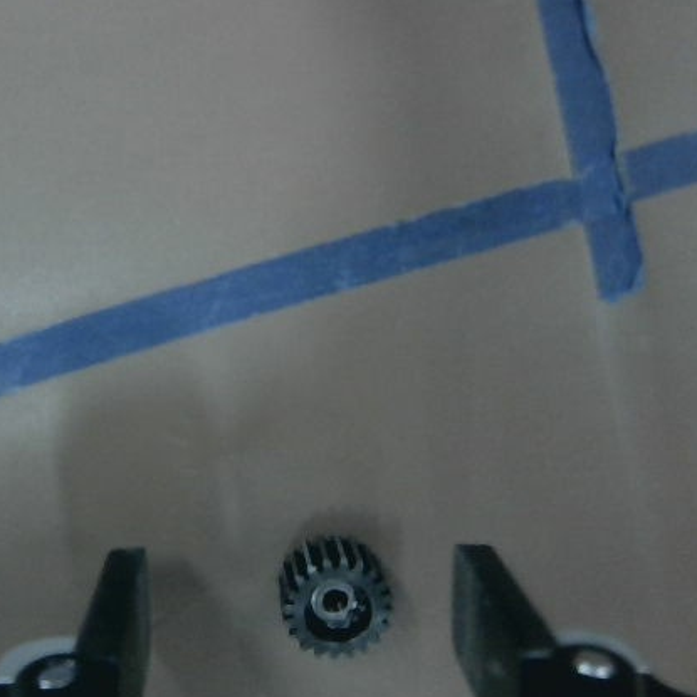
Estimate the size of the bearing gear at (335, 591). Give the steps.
Actual size ≈ 2.3 cm
Edge pixels: (328, 536), (343, 654)
Size in pixels = √((343 − 328)² + (654 − 536)²) = 119 px
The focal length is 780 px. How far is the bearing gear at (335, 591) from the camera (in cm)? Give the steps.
Distance from the camera = focal length × actual size ÷ size in pixels = 780 × 2.3 ÷ 119 = 15.1 cm
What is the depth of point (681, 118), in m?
0.149
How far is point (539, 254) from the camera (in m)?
0.152
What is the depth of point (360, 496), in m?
0.159
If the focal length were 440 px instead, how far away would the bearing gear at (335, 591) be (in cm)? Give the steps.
Distance from the camera = focal length × actual size ÷ size in pixels = 440 × 2.3 ÷ 119 = 8.5 cm
